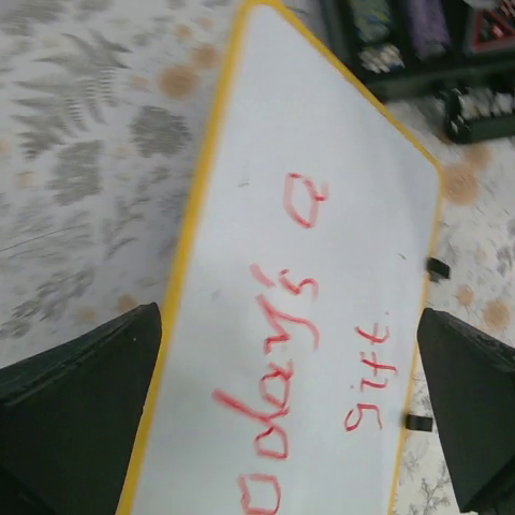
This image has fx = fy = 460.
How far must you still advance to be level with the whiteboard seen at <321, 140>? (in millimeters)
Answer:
176 millimeters
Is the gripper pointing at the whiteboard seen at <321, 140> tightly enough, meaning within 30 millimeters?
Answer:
no
